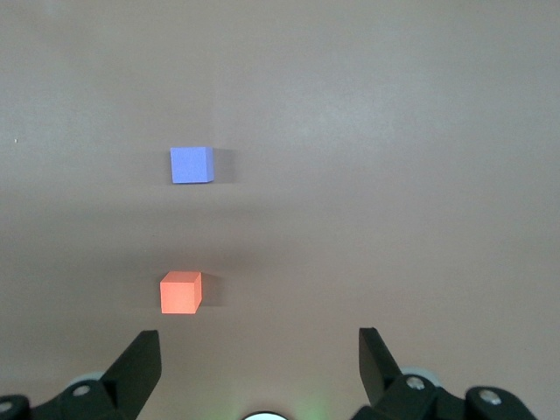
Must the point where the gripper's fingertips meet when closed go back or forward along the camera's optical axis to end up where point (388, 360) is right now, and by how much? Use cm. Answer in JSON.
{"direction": "back", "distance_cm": 4.6}

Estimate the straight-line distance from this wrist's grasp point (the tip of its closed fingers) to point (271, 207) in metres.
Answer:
0.49

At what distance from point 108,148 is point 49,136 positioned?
111 mm

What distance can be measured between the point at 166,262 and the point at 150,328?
0.486 feet

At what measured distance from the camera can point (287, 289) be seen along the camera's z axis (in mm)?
676

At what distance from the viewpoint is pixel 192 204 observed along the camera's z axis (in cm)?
64.7

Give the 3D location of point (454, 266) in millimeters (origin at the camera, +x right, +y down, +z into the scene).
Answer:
(341, 109, 665)

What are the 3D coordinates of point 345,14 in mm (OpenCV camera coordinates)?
(110, -343, 585)

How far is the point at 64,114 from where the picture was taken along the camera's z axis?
0.62 metres

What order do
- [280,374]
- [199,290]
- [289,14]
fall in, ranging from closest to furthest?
[289,14] → [199,290] → [280,374]

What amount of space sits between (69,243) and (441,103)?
0.76 meters

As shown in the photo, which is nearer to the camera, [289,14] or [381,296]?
[289,14]

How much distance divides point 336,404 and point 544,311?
0.47m

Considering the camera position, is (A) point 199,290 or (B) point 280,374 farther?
(B) point 280,374

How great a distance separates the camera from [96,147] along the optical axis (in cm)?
62.9

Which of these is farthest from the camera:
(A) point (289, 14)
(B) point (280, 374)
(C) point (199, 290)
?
(B) point (280, 374)

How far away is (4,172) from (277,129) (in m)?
0.53

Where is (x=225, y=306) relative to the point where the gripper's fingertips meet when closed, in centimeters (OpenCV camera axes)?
(-10.4, 13.3, 52.0)

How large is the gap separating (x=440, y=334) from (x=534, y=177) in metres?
0.36

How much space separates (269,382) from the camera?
71.3cm

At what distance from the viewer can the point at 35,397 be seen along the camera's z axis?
2.366 ft

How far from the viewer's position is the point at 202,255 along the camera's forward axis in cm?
66.5

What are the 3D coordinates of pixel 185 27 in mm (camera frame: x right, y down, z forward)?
(-169, -323, 590)

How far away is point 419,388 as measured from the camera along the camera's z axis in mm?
101

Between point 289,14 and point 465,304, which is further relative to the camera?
point 465,304

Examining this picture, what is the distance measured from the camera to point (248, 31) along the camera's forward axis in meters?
0.59

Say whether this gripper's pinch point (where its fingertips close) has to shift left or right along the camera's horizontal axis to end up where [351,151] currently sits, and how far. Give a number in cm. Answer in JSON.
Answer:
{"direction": "right", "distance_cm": 13.9}
